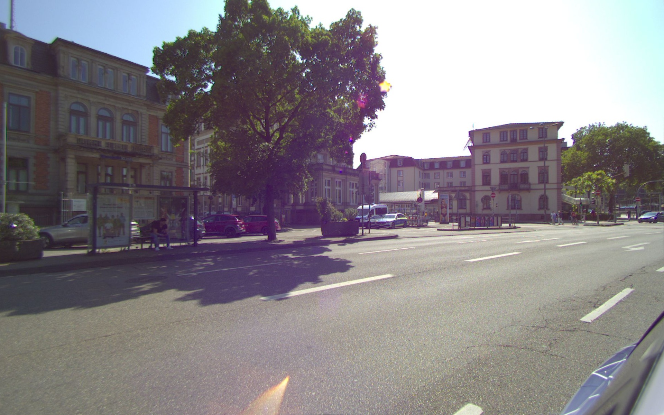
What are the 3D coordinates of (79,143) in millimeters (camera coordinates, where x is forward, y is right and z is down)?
(24201, -17466, -4056)

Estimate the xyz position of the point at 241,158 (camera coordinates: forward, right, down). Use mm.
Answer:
(17360, -4328, -2166)

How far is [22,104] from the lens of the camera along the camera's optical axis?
2397 cm

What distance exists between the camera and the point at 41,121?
24424 mm

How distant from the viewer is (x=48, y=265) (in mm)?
9349

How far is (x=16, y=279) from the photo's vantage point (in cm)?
795

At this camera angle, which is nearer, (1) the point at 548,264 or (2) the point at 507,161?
(1) the point at 548,264

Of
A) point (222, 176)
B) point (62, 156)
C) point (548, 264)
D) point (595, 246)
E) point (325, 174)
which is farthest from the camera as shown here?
point (325, 174)

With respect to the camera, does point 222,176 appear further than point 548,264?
Yes

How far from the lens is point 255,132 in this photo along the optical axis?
1536 centimetres

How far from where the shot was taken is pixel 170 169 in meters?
31.9

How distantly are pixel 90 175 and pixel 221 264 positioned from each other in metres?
23.0

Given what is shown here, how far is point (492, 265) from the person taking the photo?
8628 mm

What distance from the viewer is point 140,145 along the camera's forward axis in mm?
27450

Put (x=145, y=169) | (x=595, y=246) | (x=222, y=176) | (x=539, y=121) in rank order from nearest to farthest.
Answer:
(x=595, y=246) < (x=222, y=176) < (x=145, y=169) < (x=539, y=121)

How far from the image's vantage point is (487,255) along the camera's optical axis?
10.6 meters

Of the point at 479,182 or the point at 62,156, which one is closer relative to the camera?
the point at 62,156

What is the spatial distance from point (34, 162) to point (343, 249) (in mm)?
24362

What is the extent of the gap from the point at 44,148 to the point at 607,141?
88.2 meters

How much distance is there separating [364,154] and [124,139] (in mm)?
24646

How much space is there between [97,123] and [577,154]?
272 ft

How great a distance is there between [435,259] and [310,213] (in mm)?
32092

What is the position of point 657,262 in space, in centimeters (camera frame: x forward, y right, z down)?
(934, 898, 154)
